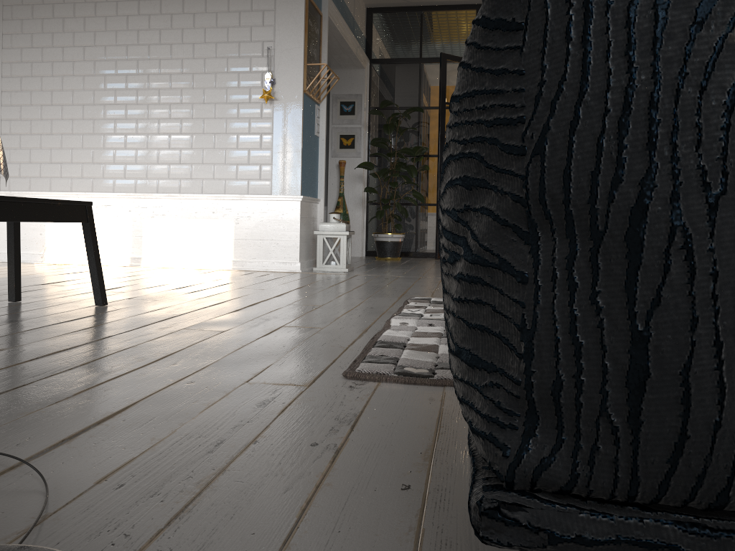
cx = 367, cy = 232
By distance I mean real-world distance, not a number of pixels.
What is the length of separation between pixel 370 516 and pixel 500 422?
0.48 meters

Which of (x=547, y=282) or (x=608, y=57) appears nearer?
(x=608, y=57)

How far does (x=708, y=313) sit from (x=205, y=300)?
9.39ft

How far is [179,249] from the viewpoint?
5112 mm

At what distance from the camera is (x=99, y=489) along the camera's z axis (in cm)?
90

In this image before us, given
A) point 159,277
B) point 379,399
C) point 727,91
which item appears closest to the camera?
point 727,91

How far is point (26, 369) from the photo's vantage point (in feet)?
5.24

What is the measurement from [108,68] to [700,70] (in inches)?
215

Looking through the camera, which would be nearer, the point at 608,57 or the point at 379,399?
the point at 608,57

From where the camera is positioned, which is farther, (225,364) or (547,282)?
(225,364)

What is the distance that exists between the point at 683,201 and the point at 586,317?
0.09m

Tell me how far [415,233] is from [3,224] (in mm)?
4277

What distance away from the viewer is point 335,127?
757 cm

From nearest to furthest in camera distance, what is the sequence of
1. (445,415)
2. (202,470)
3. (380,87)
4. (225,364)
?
(202,470), (445,415), (225,364), (380,87)

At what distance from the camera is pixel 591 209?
389 millimetres

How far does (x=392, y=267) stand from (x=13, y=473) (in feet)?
15.7

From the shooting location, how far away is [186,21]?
506 centimetres

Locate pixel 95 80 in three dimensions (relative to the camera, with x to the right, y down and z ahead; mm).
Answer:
(-2228, -1239, 5193)

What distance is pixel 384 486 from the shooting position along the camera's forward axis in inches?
36.8

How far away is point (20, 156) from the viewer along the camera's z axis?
17.4 ft

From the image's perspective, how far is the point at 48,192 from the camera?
527 centimetres

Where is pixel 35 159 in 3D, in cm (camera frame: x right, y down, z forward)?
(-276, -60, 529)

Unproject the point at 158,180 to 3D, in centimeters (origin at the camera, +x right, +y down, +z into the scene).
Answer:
(-169, -42, 512)
